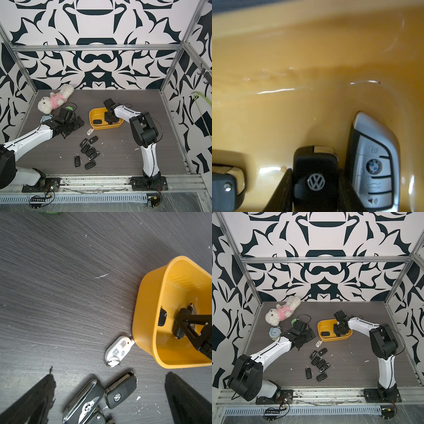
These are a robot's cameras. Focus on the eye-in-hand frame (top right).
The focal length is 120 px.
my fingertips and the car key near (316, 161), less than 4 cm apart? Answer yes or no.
yes
